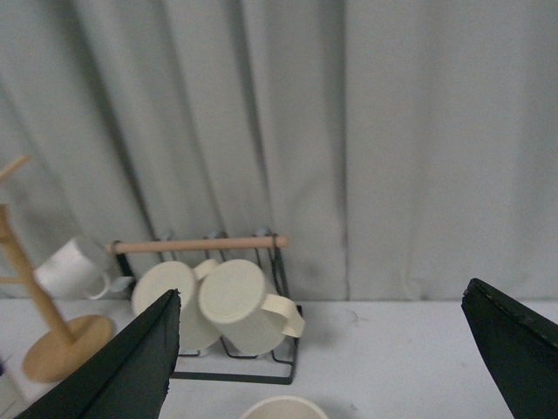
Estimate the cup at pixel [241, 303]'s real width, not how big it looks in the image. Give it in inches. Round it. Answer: 3 inches
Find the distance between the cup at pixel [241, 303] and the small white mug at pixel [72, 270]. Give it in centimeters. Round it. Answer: 27 centimeters
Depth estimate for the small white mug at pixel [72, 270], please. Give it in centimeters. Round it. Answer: 46 centimeters
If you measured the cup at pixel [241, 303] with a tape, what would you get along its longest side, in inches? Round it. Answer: 5 inches
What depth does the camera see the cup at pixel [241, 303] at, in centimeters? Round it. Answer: 35 centimeters
